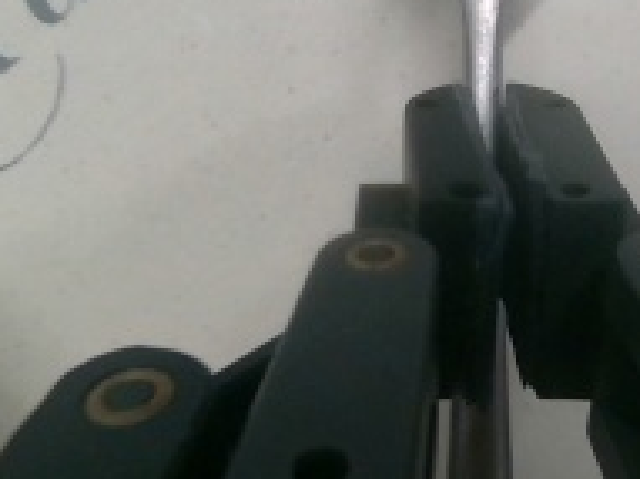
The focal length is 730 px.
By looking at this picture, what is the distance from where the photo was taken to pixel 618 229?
3.14 inches

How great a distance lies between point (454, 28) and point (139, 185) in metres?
0.056

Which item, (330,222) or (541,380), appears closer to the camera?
(541,380)

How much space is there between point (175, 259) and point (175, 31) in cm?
3.6

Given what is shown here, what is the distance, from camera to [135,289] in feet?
0.395

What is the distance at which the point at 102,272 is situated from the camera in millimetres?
121

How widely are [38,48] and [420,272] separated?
0.079m

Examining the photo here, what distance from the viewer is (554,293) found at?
8.2cm

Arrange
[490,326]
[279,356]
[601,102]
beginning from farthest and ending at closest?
[601,102], [490,326], [279,356]

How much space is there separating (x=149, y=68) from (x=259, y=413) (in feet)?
0.250

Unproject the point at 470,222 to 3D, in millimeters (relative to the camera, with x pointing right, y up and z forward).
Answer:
(18, 2, 84)

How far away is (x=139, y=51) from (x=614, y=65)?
0.078 metres

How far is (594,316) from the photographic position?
0.269 feet

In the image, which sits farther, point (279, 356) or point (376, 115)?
point (376, 115)

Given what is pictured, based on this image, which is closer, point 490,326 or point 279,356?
point 279,356

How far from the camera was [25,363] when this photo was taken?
0.122m

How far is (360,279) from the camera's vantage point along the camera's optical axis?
0.077m

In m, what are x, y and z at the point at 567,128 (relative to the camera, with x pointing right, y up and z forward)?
(0.033, 0.015, 0.094)

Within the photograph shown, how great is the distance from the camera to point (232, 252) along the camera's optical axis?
0.119 meters

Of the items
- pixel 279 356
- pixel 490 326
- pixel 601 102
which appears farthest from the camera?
pixel 601 102

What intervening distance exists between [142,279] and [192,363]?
2.08 inches

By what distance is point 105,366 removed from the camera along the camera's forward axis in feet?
0.231

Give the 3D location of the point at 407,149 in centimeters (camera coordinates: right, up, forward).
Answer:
(1.2, 1.2, 9.9)
